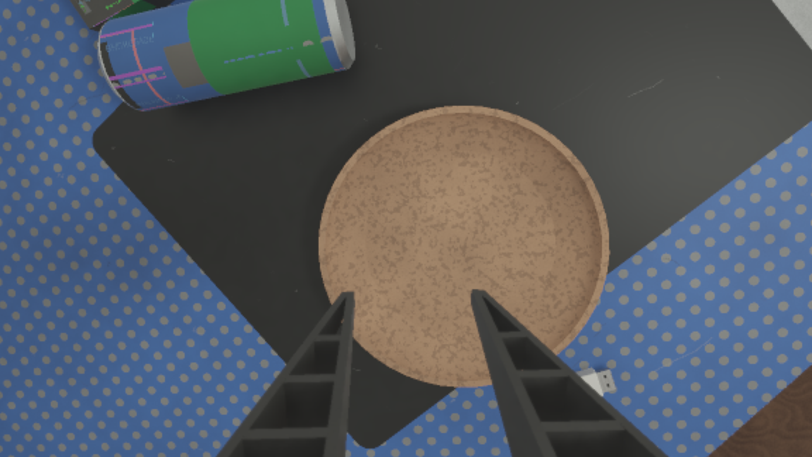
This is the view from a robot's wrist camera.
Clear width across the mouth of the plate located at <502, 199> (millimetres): 163
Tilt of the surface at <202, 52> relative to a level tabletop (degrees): 16
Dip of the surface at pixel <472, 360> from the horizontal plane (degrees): 33
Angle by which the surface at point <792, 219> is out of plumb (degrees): 90
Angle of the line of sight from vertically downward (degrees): 12
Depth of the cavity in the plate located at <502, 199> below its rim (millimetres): 17
